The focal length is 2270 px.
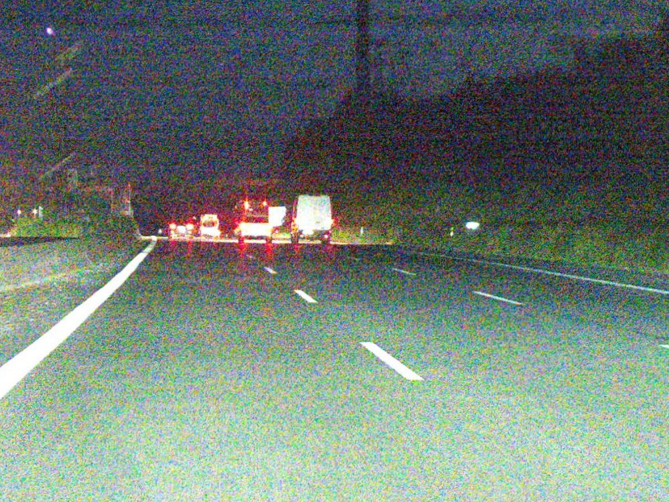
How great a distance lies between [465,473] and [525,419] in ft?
11.8

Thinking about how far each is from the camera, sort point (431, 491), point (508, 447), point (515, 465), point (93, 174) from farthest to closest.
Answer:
point (93, 174) → point (508, 447) → point (515, 465) → point (431, 491)

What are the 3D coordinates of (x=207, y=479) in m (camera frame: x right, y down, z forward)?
(-0.71, 1.26, 12.64)

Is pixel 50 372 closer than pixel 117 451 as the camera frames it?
No

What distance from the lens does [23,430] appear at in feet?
50.1

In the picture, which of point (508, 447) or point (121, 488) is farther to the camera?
point (508, 447)

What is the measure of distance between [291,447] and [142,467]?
56.9 inches

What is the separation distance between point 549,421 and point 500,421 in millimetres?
364

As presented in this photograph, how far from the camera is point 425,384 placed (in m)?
19.7

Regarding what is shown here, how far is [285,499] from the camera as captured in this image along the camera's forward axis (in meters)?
11.8

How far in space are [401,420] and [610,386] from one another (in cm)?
404

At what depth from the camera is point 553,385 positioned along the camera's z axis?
1992cm

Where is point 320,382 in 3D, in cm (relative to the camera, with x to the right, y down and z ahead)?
(-12, 114, 1982)

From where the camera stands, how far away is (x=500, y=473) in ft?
43.8

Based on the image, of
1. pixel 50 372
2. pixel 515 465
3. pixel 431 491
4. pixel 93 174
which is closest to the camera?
pixel 431 491

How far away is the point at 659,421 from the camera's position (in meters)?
16.8

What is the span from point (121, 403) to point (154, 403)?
25 cm

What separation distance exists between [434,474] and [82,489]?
220 centimetres

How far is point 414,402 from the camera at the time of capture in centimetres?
1792

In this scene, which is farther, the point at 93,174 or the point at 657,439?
the point at 93,174

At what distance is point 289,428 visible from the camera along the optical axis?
15.6 metres

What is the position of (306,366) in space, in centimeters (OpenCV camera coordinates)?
(-27, 111, 2206)

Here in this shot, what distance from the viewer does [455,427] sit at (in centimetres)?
1611
